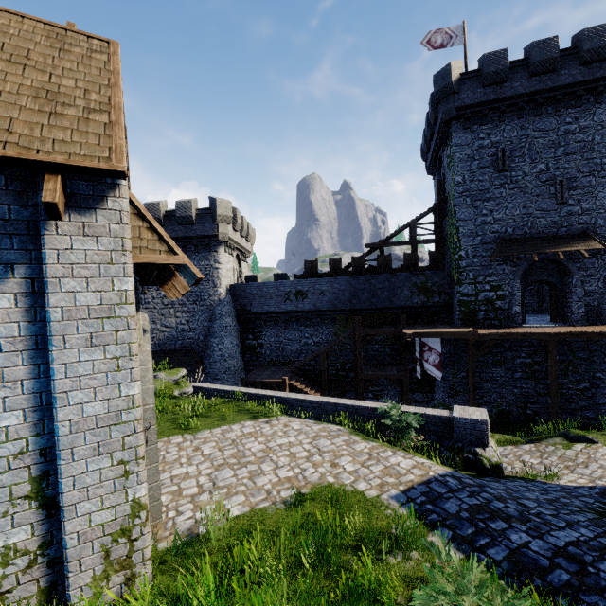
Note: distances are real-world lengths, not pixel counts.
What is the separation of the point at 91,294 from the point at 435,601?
530 centimetres

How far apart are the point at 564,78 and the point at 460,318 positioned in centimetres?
1547

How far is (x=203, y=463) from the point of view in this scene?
777 centimetres

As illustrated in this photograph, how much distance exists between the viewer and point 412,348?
23781mm

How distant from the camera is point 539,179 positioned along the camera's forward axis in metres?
19.0

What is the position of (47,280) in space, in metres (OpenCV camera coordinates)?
(-3.27, -0.28, 3.88)

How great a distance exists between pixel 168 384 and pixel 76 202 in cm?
1200

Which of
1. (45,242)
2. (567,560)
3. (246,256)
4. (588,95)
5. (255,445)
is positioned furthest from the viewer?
(246,256)

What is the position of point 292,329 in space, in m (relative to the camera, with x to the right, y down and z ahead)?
(-0.92, 2.29, 25.72)

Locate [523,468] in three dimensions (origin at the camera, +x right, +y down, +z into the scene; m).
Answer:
(7.98, 5.99, 10.98)

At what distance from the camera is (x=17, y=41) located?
15.3 ft

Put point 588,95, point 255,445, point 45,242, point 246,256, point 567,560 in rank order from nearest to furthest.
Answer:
point 45,242
point 567,560
point 255,445
point 588,95
point 246,256

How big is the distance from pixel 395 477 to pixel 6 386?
23.3 feet

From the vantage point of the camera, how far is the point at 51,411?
4055 millimetres

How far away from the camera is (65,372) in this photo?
3.96 meters

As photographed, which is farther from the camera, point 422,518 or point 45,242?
point 422,518

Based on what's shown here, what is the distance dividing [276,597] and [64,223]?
19.1ft

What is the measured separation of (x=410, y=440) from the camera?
9.19 metres

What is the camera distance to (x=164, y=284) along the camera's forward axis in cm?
796

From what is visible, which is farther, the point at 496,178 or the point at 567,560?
the point at 496,178

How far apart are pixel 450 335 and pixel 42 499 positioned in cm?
1861

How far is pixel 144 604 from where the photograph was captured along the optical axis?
4.08 m
